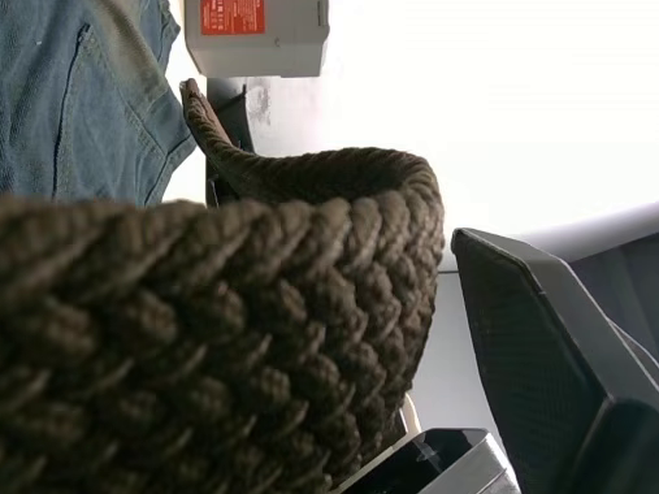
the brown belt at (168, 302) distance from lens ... 4.2cm
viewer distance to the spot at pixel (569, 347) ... 6.3cm
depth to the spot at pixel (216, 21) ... 51.0cm
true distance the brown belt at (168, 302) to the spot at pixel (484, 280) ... 5.5cm
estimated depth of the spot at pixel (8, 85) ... 19.9cm
